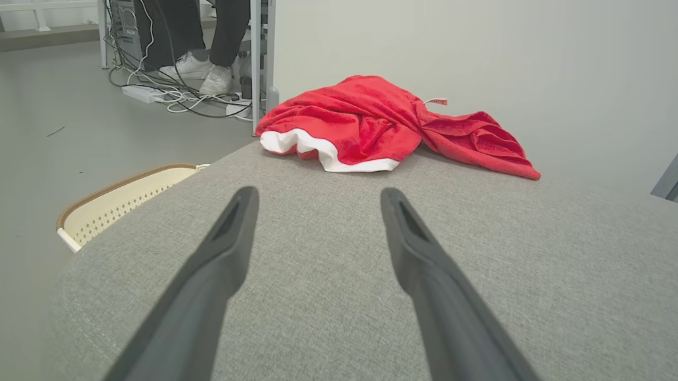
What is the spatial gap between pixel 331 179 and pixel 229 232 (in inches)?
10.72

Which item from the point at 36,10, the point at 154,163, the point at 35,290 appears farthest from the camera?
the point at 36,10

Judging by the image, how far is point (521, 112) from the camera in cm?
71.7

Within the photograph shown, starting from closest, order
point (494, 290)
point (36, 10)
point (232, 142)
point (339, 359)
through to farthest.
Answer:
point (339, 359) < point (494, 290) < point (232, 142) < point (36, 10)

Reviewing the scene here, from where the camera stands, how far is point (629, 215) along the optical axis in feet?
1.16

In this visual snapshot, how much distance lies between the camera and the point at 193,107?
1.61 metres

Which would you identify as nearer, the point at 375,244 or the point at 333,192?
the point at 375,244

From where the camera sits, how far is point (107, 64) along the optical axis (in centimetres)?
197.3

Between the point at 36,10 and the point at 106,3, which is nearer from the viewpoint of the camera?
the point at 106,3

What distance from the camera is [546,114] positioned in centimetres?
69.6

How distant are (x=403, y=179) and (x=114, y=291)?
28.7 cm

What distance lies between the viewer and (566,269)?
268 mm

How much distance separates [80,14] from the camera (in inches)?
97.43

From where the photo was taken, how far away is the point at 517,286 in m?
0.25

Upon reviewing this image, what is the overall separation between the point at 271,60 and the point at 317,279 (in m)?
0.90

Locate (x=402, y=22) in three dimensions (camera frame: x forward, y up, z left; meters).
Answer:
(0.752, 0.404, -0.153)

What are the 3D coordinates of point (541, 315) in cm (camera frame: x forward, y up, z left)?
(23.1, -8.8, -14.3)

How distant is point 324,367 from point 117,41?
2.30 meters

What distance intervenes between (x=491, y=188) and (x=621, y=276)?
139 mm

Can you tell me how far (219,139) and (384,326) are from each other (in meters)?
1.30

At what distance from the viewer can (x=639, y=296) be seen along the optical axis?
25.1 centimetres

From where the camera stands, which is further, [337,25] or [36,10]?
[36,10]

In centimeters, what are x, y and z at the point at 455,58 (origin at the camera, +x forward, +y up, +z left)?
(73.3, 30.6, -26.9)
